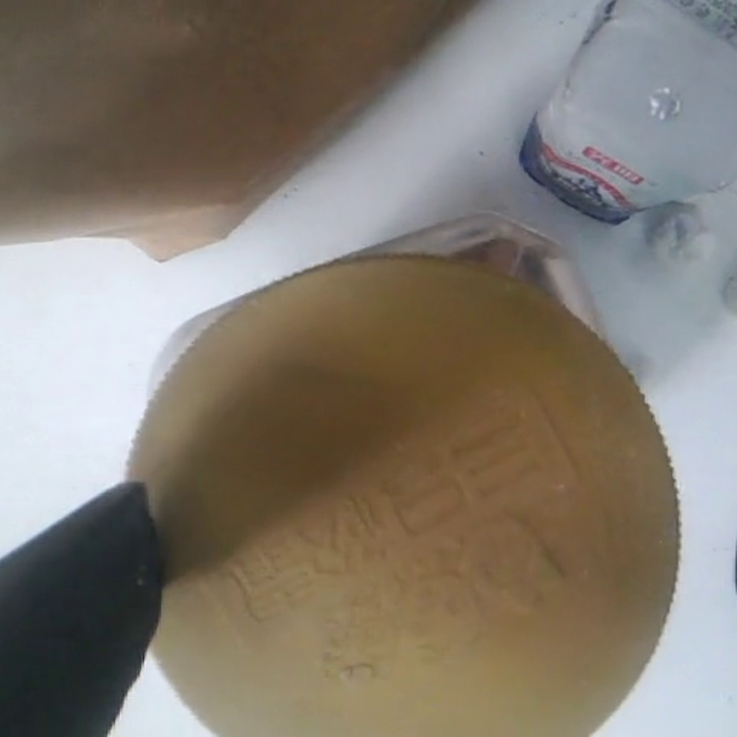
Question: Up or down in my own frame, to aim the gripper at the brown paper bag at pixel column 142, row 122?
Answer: up

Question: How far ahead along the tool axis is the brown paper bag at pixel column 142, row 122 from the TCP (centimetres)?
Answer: 6cm

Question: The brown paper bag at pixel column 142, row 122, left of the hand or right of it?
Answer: left

